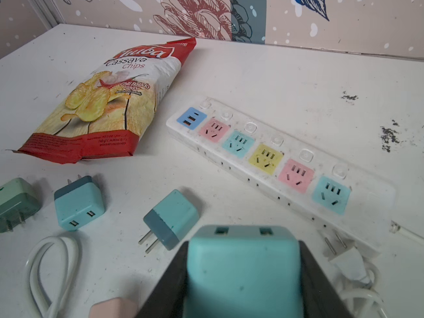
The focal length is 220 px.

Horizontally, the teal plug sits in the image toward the left.
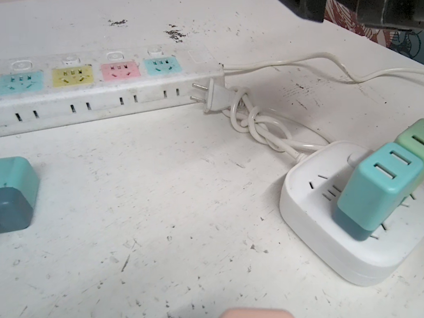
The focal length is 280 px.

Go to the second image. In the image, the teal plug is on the right.
